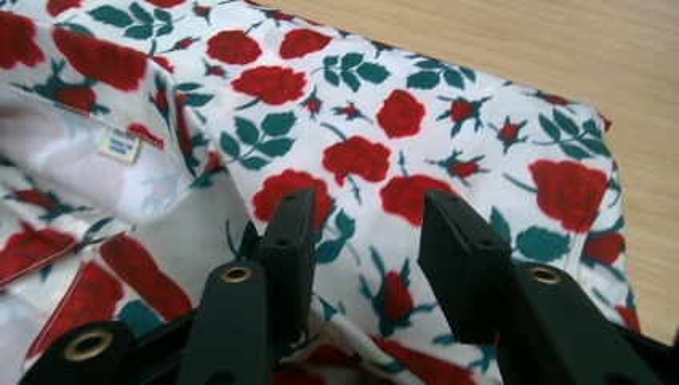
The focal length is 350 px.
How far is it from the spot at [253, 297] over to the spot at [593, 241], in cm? ~14.4 centimetres
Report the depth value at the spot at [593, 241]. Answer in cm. ~14.2 centimetres
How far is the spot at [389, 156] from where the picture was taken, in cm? ~16.1 centimetres
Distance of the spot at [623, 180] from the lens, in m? ~0.179 metres
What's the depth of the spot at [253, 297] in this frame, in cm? ~6.2 centimetres
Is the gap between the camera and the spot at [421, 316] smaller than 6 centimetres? no
